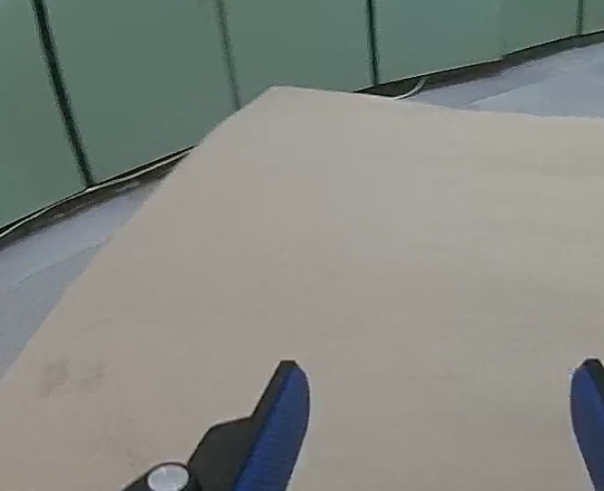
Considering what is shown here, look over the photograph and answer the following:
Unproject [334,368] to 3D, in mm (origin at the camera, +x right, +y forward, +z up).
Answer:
(11, 209, -47)

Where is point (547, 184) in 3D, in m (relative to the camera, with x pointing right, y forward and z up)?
(0.134, 0.283, 0.034)

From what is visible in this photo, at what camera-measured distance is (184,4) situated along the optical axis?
1.271 m

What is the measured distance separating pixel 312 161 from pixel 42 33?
1121 millimetres

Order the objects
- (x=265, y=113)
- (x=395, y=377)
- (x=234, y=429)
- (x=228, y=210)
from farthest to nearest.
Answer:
(x=265, y=113), (x=228, y=210), (x=395, y=377), (x=234, y=429)

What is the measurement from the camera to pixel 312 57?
58.66 inches

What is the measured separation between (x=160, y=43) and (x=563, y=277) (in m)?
1.283

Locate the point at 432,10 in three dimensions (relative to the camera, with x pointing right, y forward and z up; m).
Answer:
(0.372, 1.560, 0.722)

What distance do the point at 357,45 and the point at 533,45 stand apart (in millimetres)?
741

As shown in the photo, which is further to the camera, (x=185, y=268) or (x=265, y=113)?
(x=265, y=113)

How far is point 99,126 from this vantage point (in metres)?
1.334

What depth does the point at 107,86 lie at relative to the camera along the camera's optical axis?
4.234 feet

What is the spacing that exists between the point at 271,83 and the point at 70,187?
612mm

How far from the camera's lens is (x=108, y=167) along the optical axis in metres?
1.400

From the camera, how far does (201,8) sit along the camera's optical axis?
129.3cm

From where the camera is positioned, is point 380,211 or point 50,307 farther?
point 50,307

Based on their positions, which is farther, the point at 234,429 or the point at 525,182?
the point at 525,182

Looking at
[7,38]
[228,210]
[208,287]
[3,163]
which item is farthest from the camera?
[3,163]

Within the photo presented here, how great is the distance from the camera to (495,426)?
0.173 m

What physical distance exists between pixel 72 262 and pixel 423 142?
1103 millimetres

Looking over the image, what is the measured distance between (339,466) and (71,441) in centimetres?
11.0

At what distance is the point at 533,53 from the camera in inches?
72.58

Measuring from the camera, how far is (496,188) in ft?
0.946
